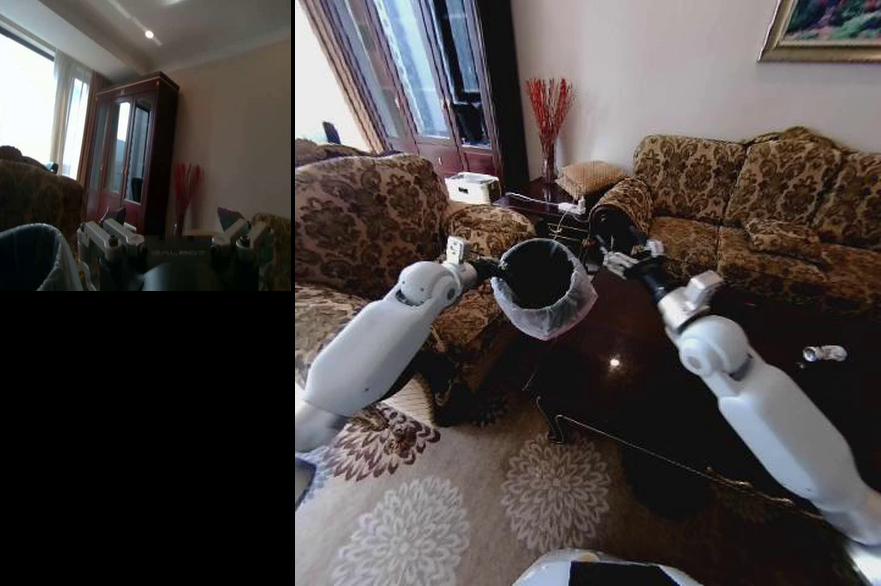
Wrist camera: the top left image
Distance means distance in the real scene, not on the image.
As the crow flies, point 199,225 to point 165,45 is 6.3 feet.
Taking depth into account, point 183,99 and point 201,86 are 0.9 feet apart.
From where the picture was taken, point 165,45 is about 9.4 feet away.
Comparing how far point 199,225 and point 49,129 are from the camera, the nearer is point 199,225.
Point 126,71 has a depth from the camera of 11.1 feet.
